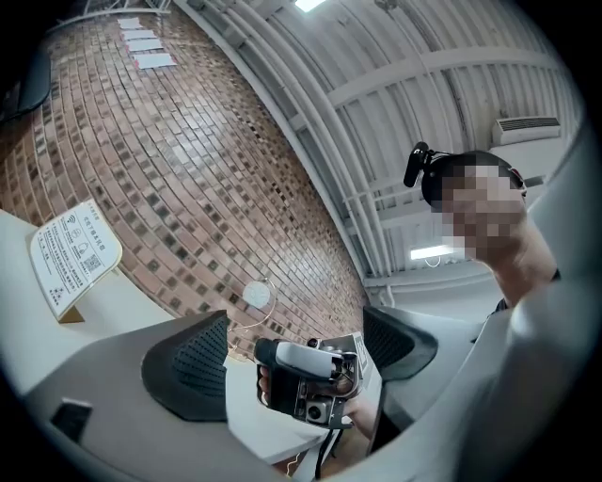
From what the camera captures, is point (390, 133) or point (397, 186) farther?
point (397, 186)

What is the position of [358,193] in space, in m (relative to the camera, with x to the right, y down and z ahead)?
(0.749, -0.521, 1.603)

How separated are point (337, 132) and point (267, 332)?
84.75 inches

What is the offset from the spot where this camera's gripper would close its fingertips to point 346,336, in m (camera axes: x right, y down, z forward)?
(0.065, 0.096, 0.068)

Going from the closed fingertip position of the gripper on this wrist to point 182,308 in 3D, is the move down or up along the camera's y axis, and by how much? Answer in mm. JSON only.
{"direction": "down", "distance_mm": 258}

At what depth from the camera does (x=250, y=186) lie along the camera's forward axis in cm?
88.3

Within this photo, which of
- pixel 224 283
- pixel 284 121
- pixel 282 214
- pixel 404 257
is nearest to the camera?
pixel 224 283

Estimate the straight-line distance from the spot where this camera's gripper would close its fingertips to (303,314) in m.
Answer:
1.125

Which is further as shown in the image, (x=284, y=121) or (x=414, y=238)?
(x=414, y=238)

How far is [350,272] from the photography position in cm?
207.7

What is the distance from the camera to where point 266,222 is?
946mm

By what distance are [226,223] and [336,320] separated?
1.570 m

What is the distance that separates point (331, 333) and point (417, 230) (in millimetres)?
2138

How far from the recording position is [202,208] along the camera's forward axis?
2.055 feet

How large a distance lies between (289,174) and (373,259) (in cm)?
200.2

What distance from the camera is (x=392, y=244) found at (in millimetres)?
2386

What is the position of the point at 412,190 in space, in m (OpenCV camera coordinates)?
(1.468, -0.581, 1.464)

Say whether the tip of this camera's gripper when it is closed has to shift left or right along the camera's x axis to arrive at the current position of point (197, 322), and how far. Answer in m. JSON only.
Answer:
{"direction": "left", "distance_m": 0.057}

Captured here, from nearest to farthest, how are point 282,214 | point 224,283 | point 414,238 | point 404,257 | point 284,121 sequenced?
1. point 224,283
2. point 282,214
3. point 284,121
4. point 414,238
5. point 404,257

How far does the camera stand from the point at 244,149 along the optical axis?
2.890ft

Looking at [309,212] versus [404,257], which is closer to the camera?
[309,212]

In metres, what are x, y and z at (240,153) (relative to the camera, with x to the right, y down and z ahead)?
(-0.389, -0.563, 0.850)

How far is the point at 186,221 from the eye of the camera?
55.7cm

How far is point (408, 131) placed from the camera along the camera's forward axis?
1.215m

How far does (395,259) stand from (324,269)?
6.921 feet

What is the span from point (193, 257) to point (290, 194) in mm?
895

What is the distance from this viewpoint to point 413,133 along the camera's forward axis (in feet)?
3.938
